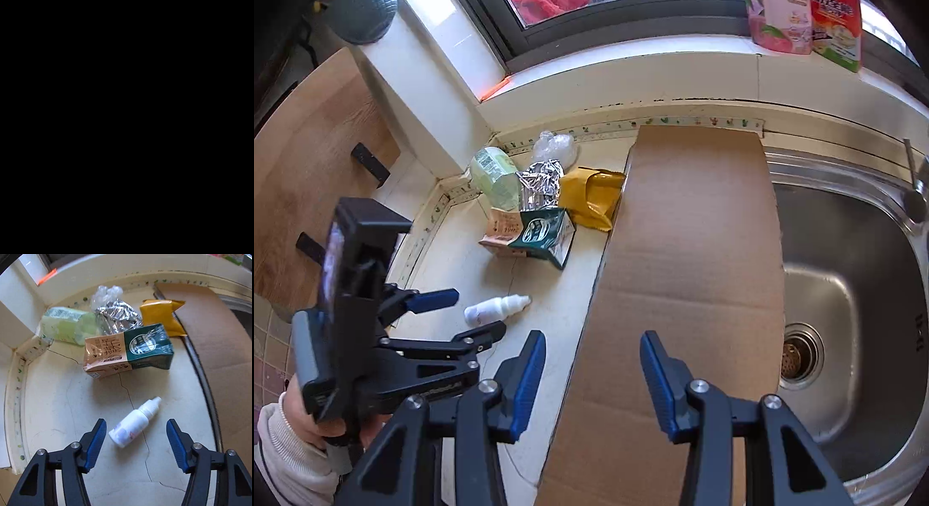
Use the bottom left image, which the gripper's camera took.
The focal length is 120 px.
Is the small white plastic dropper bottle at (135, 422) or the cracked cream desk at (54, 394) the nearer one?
The small white plastic dropper bottle

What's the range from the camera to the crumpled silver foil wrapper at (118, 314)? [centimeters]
15.4 cm

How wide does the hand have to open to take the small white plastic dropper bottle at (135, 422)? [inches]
0.9 in

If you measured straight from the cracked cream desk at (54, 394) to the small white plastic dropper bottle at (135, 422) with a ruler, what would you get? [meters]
0.144 m

